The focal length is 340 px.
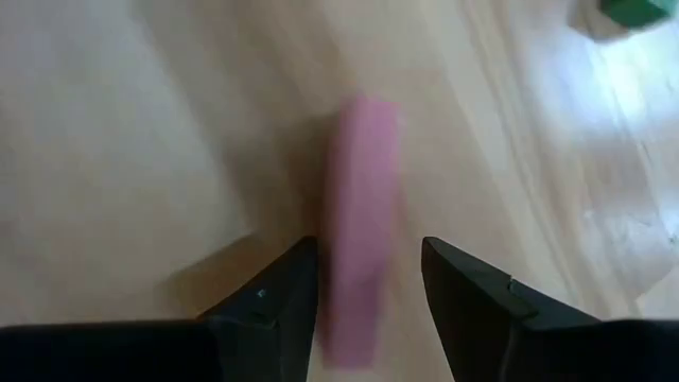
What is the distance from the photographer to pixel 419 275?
0.431 ft

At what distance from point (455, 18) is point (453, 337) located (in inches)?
4.58

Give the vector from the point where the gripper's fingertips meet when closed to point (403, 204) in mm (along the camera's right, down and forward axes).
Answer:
(11, -14, 20)

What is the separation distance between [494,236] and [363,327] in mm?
71

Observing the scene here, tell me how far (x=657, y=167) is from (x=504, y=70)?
0.323 ft

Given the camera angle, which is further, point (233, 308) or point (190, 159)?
point (190, 159)

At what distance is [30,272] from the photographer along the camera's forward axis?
0.097 m

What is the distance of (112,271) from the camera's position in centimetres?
10.3

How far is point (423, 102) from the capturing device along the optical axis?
131mm

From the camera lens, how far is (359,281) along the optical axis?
0.336ft

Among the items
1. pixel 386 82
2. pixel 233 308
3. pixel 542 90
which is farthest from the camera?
pixel 542 90

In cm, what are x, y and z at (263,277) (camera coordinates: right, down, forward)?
(-1.8, 1.9, 7.6)

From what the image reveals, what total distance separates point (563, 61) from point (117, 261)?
189 mm

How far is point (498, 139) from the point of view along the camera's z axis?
0.141m

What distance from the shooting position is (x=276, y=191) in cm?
11.6

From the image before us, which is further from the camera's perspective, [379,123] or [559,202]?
[559,202]

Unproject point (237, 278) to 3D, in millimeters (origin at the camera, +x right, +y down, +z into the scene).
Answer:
(-36, 29, 113)

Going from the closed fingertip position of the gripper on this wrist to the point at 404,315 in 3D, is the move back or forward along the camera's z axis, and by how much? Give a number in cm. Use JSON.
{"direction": "forward", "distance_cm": 2.1}

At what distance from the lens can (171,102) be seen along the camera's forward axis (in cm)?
10.7

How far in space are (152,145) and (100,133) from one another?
1.4cm

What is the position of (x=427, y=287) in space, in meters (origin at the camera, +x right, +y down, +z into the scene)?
(0.024, 0.028, 0.102)

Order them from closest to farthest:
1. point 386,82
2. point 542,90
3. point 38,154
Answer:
point 38,154 → point 386,82 → point 542,90

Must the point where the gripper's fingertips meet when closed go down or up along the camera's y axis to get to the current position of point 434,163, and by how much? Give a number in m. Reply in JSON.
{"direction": "up", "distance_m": 0.029}

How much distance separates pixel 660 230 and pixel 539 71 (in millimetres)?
103

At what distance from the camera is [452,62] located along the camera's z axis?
0.440ft

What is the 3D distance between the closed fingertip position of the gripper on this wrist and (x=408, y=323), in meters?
0.040

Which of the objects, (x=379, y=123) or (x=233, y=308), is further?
(x=379, y=123)
